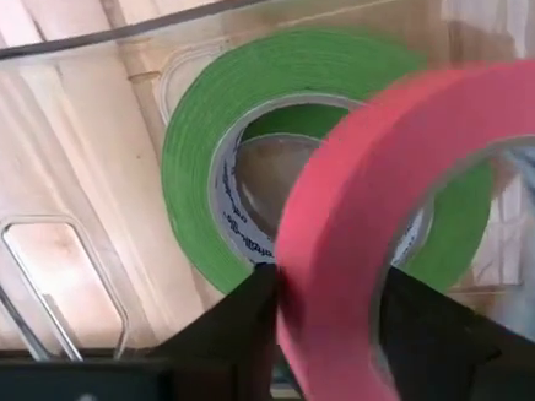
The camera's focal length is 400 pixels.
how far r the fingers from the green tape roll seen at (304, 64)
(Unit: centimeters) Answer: 7.0 cm.
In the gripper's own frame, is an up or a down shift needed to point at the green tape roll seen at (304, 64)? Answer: Up.
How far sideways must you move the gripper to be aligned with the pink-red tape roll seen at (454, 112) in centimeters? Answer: Right 2.7 cm.
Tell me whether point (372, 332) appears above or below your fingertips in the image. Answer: Below.
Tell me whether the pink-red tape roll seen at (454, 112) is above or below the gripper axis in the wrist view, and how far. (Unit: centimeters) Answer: Up 4.7 cm.
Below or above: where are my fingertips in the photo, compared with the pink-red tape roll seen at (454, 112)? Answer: Below.
